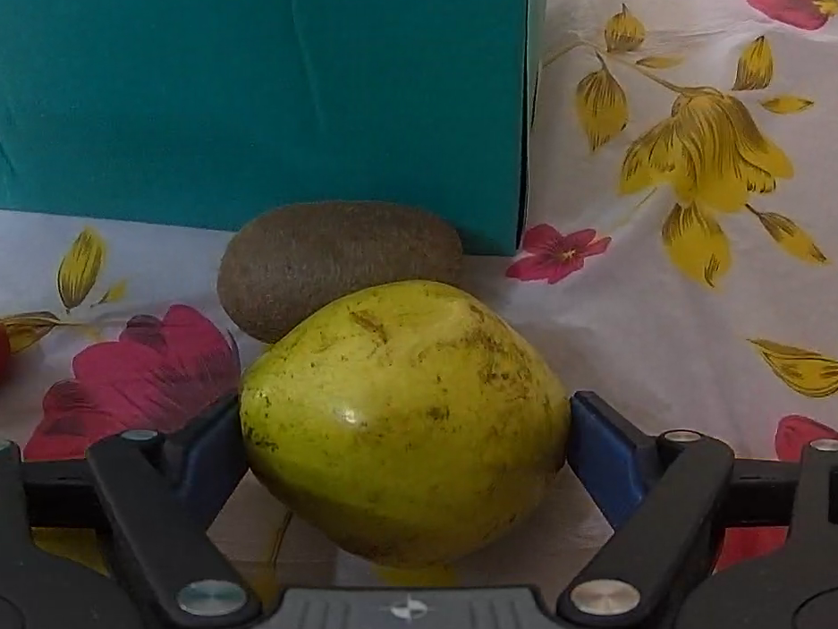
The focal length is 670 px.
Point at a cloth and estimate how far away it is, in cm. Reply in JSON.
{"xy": [824, 188], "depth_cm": 20.8}
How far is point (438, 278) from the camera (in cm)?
16.8
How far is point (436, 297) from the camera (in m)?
0.12
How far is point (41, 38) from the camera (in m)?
0.16
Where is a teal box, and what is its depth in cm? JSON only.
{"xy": [222, 2], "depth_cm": 14.3}
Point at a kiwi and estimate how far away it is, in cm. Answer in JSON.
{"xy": [292, 260], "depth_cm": 16.6}
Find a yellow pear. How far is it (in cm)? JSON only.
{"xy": [406, 422], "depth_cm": 10.2}
